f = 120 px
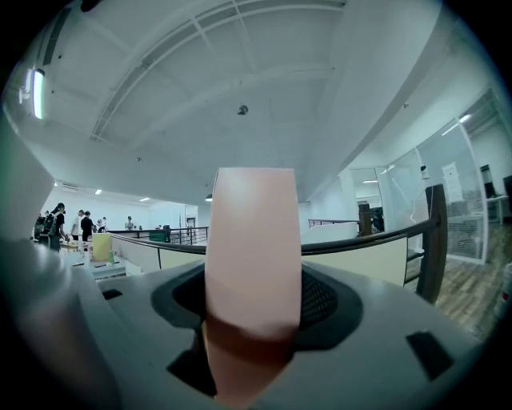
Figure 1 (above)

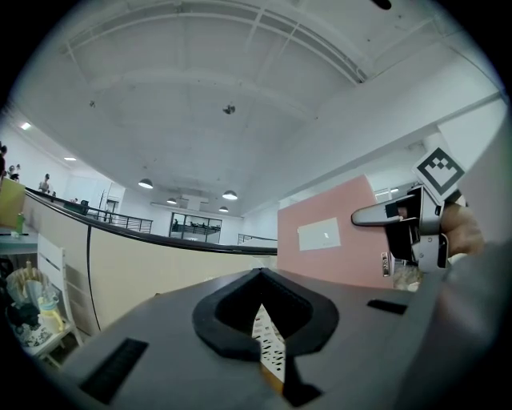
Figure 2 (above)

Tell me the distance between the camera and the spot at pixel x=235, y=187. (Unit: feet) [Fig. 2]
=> 18.8 feet
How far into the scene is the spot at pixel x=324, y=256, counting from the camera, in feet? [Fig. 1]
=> 1.8 feet
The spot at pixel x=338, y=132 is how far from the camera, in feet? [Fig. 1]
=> 6.0 feet
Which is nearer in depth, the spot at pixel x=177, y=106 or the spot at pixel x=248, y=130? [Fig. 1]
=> the spot at pixel x=177, y=106
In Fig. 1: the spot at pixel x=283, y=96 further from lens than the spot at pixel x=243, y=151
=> no
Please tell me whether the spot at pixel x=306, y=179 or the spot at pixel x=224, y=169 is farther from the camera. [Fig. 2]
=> the spot at pixel x=224, y=169
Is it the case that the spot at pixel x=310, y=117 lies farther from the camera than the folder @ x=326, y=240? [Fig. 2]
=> yes
